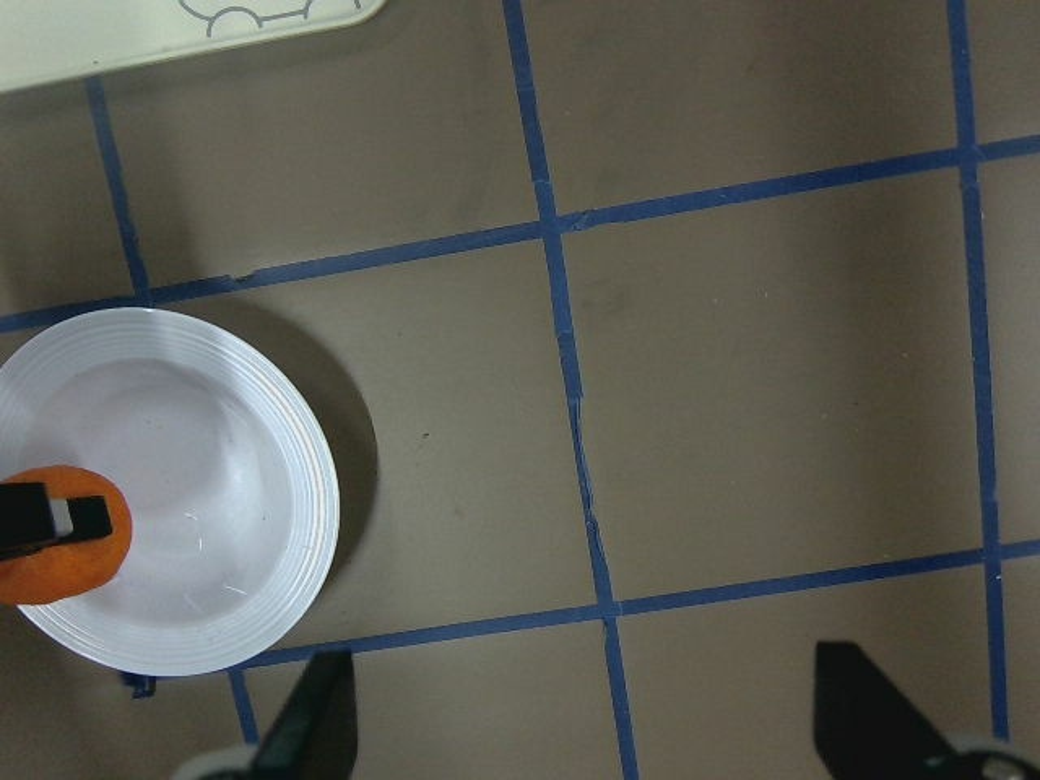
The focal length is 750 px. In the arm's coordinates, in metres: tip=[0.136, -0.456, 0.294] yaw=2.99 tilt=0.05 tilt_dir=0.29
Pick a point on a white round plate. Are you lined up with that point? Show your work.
White round plate: at (153, 398)
Where the gripper would land: (566, 430)
Offset right in the picture ≈ -0.246 m
Offset up in the picture ≈ 0.023 m
Picture right, in the arm's axes = (cos(yaw), sin(yaw)) = (cos(2.99), sin(2.99)) = (-0.989, 0.151)
Picture up, in the arm's axes = (-sin(yaw), cos(yaw)) = (-0.151, -0.989)
Move = offset right × picture right + offset up × picture up = -0.246 × (-0.989, 0.151) + 0.023 × (-0.151, -0.989) = (0.240, -0.060) m
Target = tip + move = (0.136, -0.456) + (0.240, -0.060) = (0.376, -0.516) m
Length of the move = √(0.240² + (-0.060)²) = 0.247 m
Lined up (within 0.02 m)? 0.247 ≥ 0.02, so no
